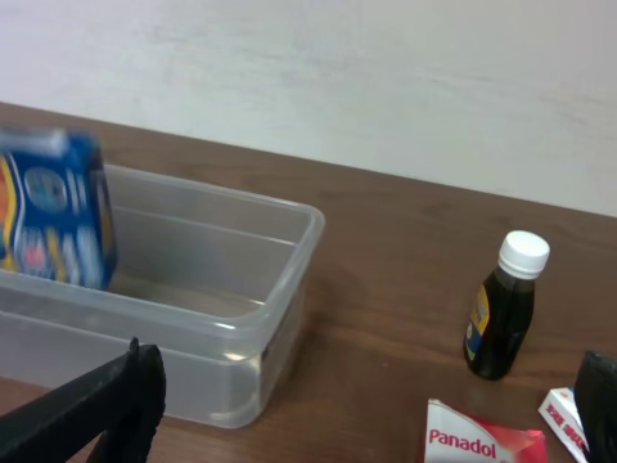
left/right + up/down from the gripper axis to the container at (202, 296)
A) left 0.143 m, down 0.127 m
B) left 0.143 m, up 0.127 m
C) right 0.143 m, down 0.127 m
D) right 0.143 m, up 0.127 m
A
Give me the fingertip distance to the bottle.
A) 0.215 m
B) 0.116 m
A
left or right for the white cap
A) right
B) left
A
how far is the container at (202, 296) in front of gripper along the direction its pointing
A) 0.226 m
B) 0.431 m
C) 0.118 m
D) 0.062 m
A
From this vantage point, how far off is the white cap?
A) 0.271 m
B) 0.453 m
A
